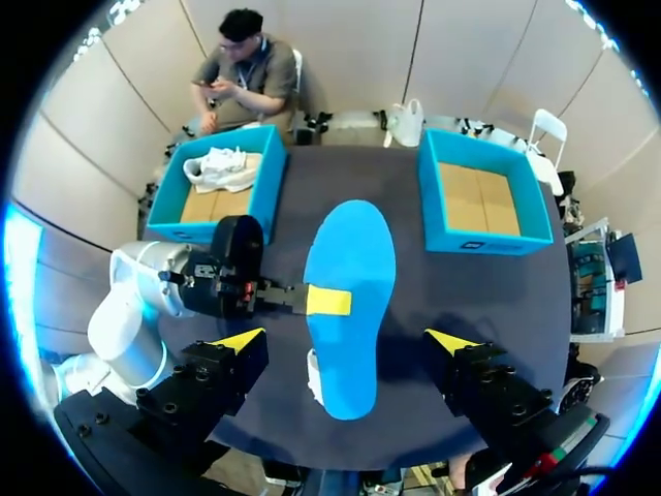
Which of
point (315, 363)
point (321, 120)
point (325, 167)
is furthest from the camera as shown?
point (321, 120)

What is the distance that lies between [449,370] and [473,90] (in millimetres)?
2034

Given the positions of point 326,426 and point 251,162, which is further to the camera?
point 251,162

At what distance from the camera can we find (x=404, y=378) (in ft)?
1.503

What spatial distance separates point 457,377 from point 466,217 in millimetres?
592

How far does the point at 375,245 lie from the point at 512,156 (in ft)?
2.114

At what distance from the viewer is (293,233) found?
0.557 meters

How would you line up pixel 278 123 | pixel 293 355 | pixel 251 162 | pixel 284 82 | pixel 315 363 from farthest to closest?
1. pixel 278 123
2. pixel 284 82
3. pixel 251 162
4. pixel 293 355
5. pixel 315 363

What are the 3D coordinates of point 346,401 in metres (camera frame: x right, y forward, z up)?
(0.001, 0.204, -0.165)

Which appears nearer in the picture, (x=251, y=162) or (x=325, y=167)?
(x=251, y=162)

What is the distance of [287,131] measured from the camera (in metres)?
0.986

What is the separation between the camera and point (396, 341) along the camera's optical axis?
0.483m

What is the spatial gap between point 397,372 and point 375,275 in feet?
1.255

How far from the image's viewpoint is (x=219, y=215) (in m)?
0.572

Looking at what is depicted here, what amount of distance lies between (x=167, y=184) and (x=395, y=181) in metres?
0.709

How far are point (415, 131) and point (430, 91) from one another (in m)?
0.393

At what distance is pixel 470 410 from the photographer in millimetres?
54

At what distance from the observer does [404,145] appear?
5.053ft

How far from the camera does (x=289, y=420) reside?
43.1 centimetres

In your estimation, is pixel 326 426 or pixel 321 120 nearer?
pixel 326 426

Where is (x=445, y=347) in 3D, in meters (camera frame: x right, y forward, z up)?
(0.044, 0.082, -0.041)

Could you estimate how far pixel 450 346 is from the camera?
8.1 centimetres

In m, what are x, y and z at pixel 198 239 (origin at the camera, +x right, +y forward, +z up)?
(-0.418, 0.519, 0.043)
